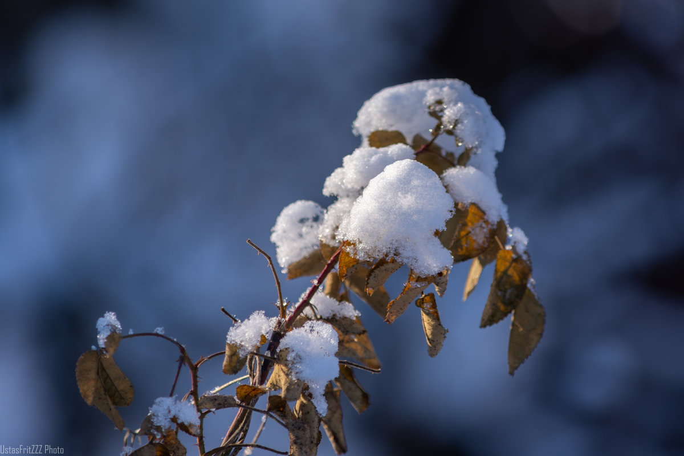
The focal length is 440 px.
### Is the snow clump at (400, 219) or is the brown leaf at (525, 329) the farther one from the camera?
the brown leaf

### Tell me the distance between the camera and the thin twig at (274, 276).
about 14.6cm

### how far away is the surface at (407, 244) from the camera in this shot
about 13.1cm

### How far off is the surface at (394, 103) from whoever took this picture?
about 21.0cm

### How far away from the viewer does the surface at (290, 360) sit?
about 13.3cm

